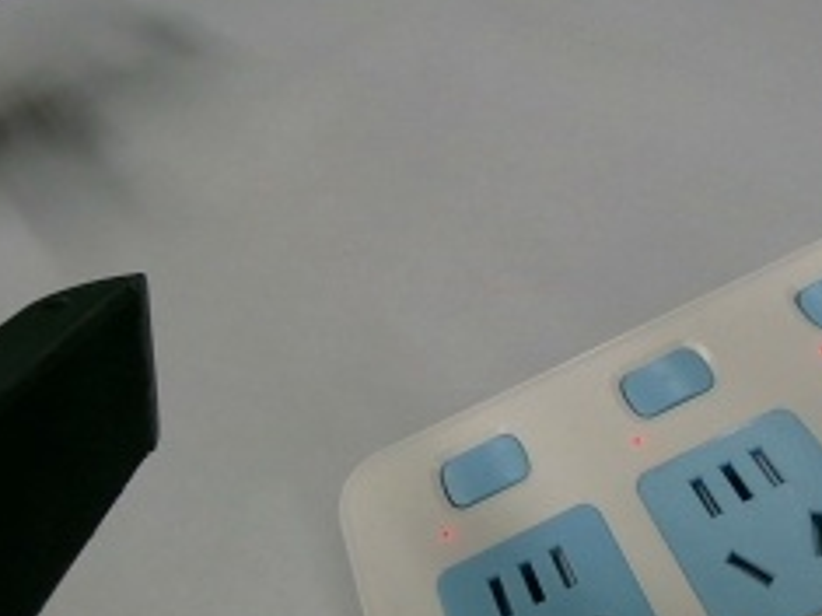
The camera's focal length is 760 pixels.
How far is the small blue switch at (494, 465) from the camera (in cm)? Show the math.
Physical size ≈ 1.8 cm
Endpoints: (445, 490), (523, 451)
Apparent size = √((523 - 445)² + (490 - 451)²) = 87 px
Depth = focal length · physical size / apparent size = 760 · 1.8 / 87 = 15.7 cm
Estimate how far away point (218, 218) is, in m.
0.29
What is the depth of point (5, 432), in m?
0.06
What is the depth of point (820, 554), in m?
0.13
